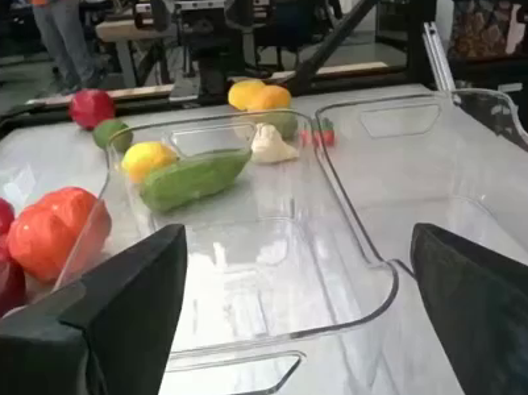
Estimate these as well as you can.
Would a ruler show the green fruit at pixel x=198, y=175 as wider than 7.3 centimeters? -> no
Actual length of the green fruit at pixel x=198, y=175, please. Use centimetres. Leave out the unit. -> 12.4
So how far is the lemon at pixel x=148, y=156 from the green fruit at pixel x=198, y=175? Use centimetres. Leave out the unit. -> 6.9
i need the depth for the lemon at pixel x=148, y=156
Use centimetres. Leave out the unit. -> 47.3
